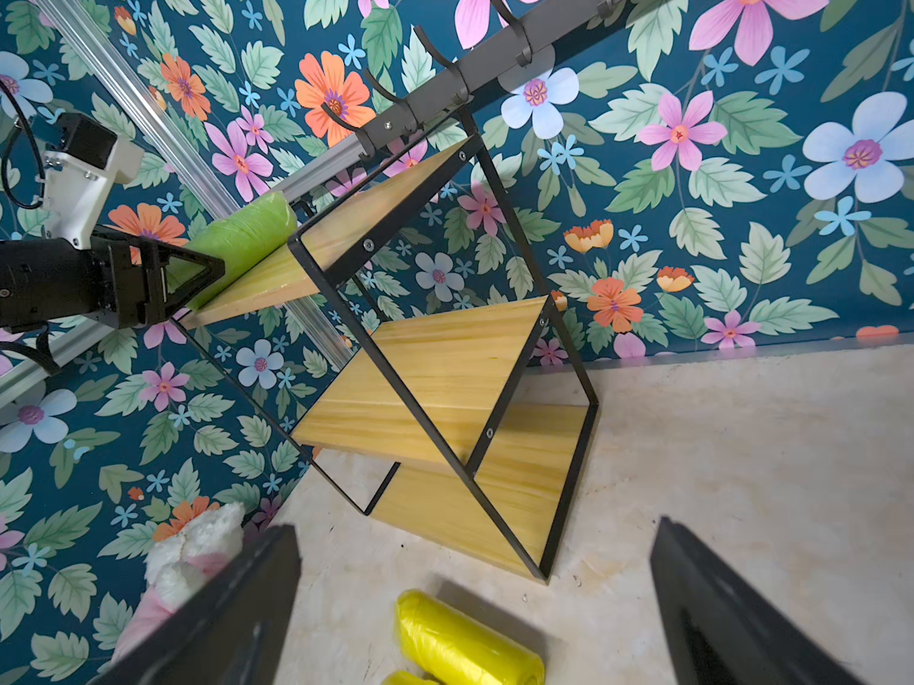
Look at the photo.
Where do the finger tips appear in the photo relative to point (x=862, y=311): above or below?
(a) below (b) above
a
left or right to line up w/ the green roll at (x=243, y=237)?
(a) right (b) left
b
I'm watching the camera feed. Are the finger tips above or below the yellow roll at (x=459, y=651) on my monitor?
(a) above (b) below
a
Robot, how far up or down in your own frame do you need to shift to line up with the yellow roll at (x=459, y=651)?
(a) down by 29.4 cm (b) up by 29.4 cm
a
